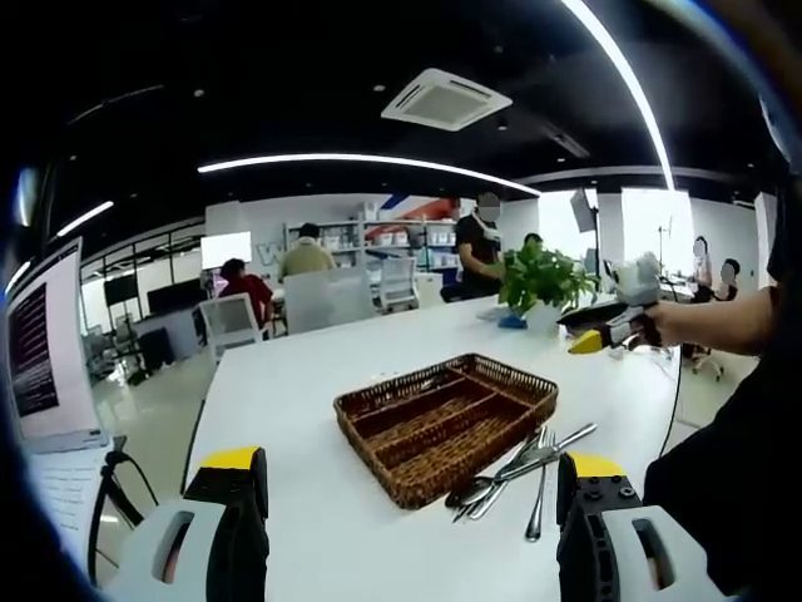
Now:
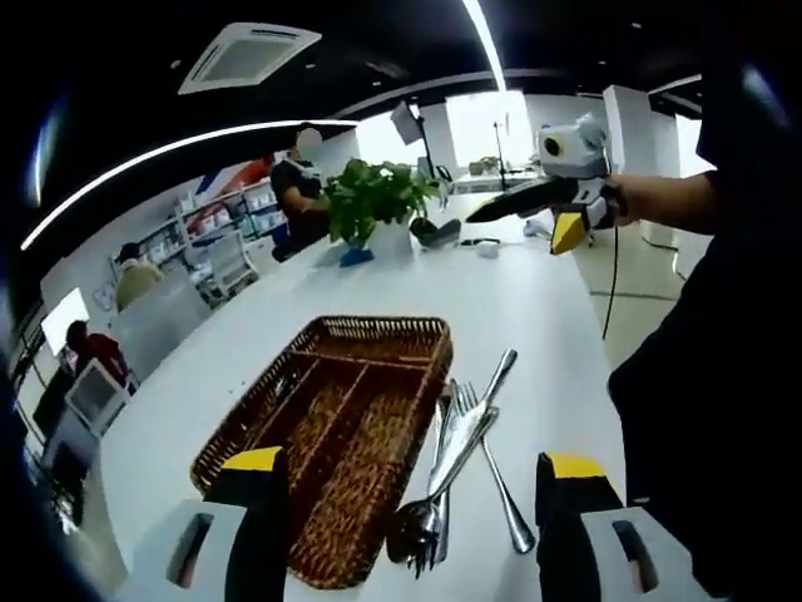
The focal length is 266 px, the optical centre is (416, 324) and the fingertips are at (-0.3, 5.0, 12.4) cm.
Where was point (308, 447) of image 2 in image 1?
[431, 423]
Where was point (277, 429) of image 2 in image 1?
[415, 405]
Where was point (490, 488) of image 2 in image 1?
[533, 494]
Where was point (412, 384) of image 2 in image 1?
[518, 414]
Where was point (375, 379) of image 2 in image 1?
[496, 405]
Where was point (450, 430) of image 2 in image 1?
[528, 451]
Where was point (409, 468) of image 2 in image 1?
[491, 461]
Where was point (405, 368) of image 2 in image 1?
[519, 402]
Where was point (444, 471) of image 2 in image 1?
[511, 470]
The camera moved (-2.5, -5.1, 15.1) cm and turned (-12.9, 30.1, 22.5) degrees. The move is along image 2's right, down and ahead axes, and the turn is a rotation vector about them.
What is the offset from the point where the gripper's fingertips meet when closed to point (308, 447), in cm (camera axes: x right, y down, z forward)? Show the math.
In image 1: (431, 423)
Lens distortion: too large to triangulate
Estimated depth: about 27.8 cm
Right of the camera: about -13.0 cm
Down from the camera: about 14.9 cm
Offset = (right, down, depth) - fingertips = (-13.0, 14.9, 27.8) - (-0.3, 5.0, 12.4) = (-12.7, 9.9, 15.4) cm
Between the fingers? no
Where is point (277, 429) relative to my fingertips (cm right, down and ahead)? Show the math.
In image 1: (415, 405)
Lens distortion: too large to triangulate
Estimated depth: about 27.9 cm
Right of the camera: about -17.2 cm
Down from the camera: about 13.1 cm
Offset = (right, down, depth) - fingertips = (-17.2, 13.1, 27.9) - (-0.3, 5.0, 12.4) = (-16.9, 8.1, 15.5) cm
Between the fingers? no
